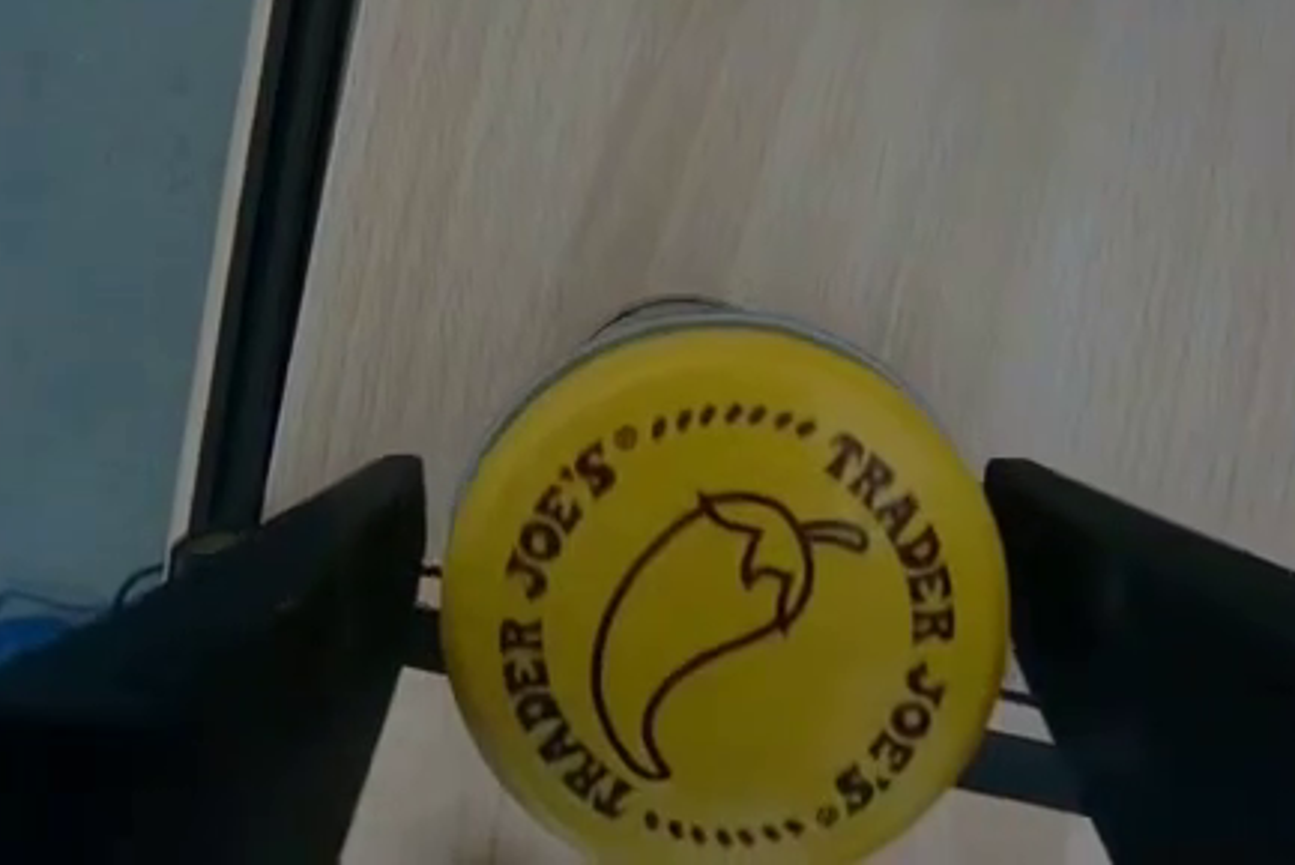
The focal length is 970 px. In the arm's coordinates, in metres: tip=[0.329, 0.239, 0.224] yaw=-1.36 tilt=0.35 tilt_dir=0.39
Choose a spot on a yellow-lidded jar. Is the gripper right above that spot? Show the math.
Yellow-lidded jar: pixel (731, 582)
Where the gripper would land: (719, 505)
Gap right in the picture ~ 0.001 m
Gap up in the picture ~ -0.001 m
Picture right, in the arm's axes = (cos(yaw), sin(yaw)) = (cos(-1.36), sin(-1.36)) = (0.209, -0.978)
Picture up, in the arm's axes = (-sin(yaw), cos(yaw)) = (0.978, 0.209)
Move = gap right * picture right + gap up * picture up = 0.001 * (0.209, -0.978) + (-0.001) * (0.978, 0.209) = (-0.001, -0.001) m
Goal = tip + move = (0.329, 0.239) + (-0.001, -0.001) = (0.328, 0.238) m
Distance to move = sqrt((-0.001)**2 + (-0.001)**2) = 0.001 m
Lined up (within 0.02 m)? 0.001 < 0.02, so yes
